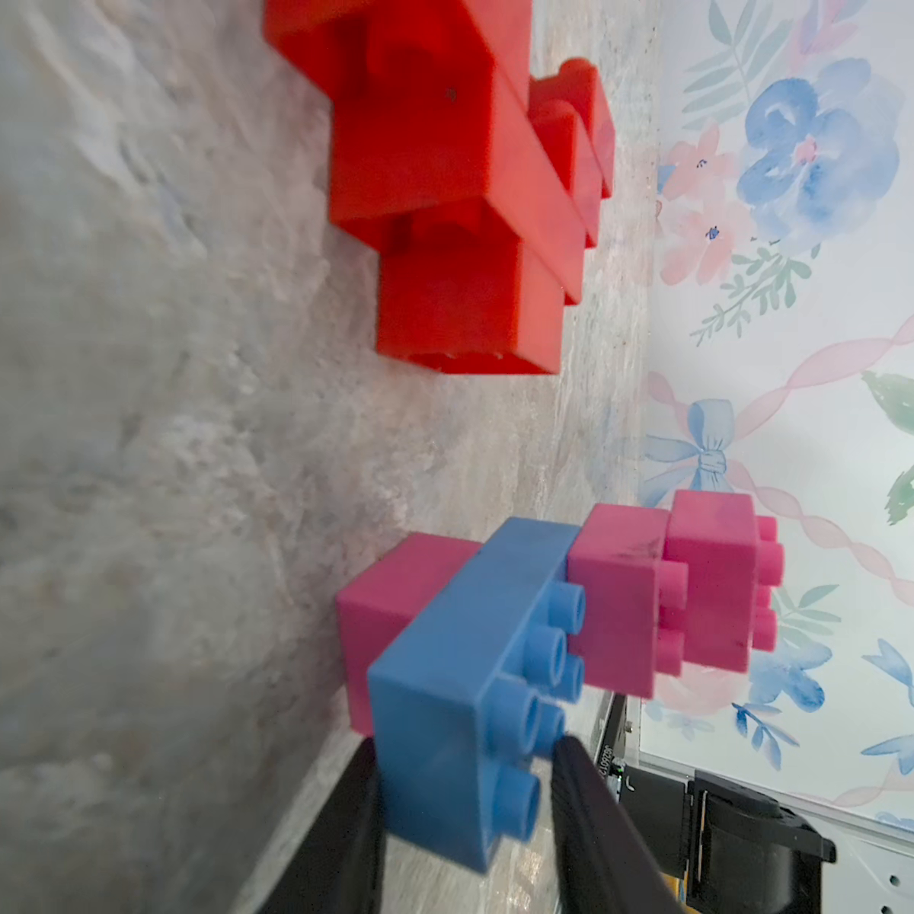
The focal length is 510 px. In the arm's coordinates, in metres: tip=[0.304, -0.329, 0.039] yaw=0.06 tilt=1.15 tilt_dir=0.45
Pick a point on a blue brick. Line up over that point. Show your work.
Blue brick: pixel (462, 674)
Going straight down, the gripper lands at: (367, 721)
Gap right in the image: about -0.017 m, ignoring height (the point only appears right of the landing spot because of the viewpoint)
Gap up in the image: about 0.023 m
Image right, in the arm's axes = (cos(yaw), sin(yaw)) = (cos(0.06), sin(0.06)) = (0.998, 0.060)
Image up, in the arm's axes = (-sin(yaw), cos(yaw)) = (-0.060, 0.998)
Move = gap right * image right + gap up * image up = -0.017 * (0.998, 0.060) + 0.023 * (-0.060, 0.998) = (-0.018, 0.022) m
Target = tip + move = (0.304, -0.329) + (-0.018, 0.022) = (0.286, -0.307) m
Length of the move = sqrt((-0.018)^2 + 0.022^2) = 0.028 m
Lined up to begin with (within 0.02 m)? 0.028 >= 0.02, so no
